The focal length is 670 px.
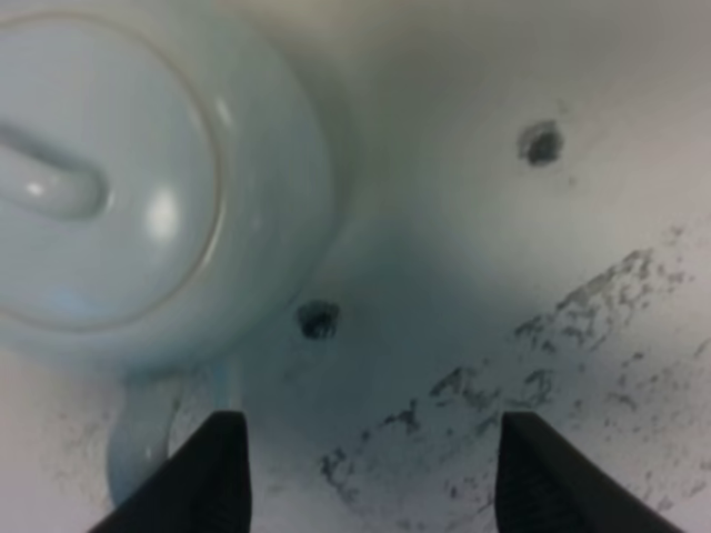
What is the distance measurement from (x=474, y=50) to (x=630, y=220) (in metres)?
0.051

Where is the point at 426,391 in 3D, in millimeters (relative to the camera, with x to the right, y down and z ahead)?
(17, 30, 160)

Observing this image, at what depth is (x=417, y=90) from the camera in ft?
0.498

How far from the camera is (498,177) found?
152 mm

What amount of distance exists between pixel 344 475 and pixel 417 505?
0.061 feet

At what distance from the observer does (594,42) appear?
0.481 feet

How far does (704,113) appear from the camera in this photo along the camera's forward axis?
0.146 m

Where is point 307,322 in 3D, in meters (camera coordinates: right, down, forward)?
(-0.011, 0.014, 0.161)

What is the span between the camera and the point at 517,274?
0.506 ft

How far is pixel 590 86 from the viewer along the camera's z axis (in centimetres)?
14.8

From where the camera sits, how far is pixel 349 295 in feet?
0.521

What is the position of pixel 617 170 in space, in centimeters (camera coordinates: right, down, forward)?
(5.8, -2.1, 14.9)

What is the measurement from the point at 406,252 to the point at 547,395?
0.046m

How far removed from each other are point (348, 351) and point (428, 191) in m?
0.042

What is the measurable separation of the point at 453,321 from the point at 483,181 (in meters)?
0.033

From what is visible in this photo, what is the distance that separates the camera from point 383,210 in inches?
6.13

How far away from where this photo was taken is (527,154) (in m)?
0.151
